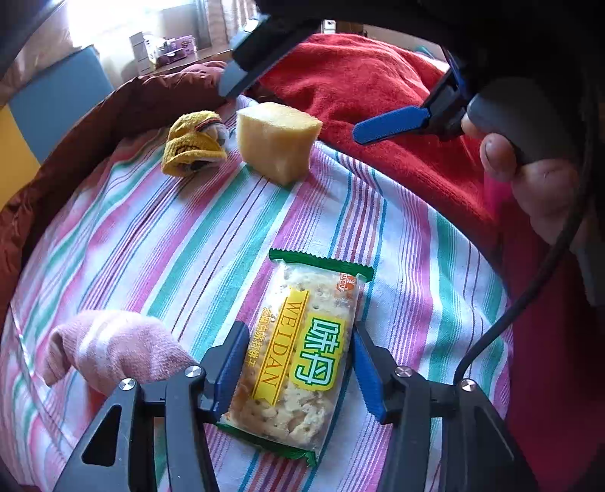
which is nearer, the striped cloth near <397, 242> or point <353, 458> Point <353, 458>.
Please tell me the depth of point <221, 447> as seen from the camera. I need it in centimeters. Around 9.0 centimetres.
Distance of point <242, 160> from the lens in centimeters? Around 20.9 centimetres.
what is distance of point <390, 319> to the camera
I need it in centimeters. Around 12.4 centimetres.
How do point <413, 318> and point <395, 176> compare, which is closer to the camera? Point <413, 318>.
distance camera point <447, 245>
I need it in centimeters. Around 14.1 centimetres.
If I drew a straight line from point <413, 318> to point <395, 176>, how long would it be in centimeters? Around 11.2 centimetres.
